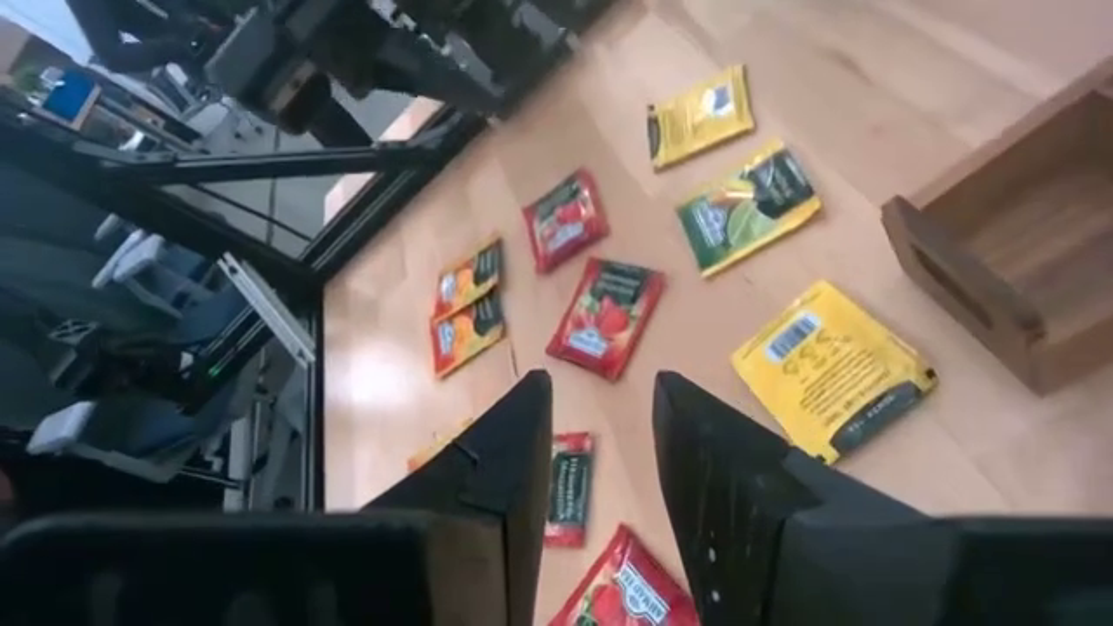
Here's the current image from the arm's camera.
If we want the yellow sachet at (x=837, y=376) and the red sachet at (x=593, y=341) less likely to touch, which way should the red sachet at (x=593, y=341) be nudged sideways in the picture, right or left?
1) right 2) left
2
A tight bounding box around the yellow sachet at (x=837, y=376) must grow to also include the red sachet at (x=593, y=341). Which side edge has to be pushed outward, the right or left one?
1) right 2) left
2
